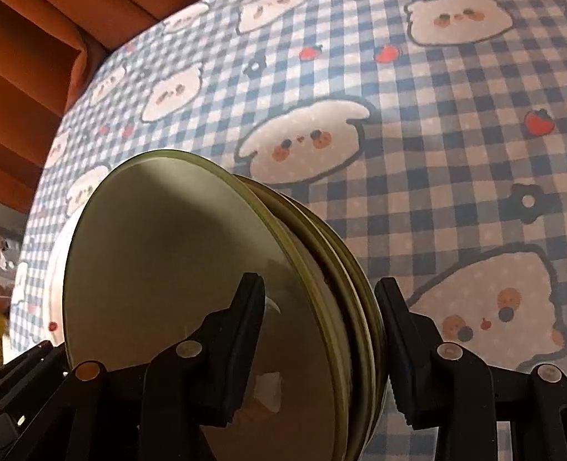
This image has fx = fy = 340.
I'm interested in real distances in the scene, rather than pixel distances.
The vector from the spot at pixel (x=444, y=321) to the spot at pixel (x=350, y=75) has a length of 21.1 centimeters.
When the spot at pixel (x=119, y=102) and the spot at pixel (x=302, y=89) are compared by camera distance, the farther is the spot at pixel (x=119, y=102).
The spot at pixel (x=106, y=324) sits 13.4 centimeters from the camera.
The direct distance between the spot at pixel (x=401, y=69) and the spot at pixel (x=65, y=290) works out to 27.6 centimeters.
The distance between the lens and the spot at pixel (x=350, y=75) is 26.8 centimeters.
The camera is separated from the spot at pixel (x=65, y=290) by 12.4 centimeters.
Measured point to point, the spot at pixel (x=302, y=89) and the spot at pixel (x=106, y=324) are 24.7 centimeters apart.
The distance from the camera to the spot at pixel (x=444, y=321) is 18.3 centimeters.
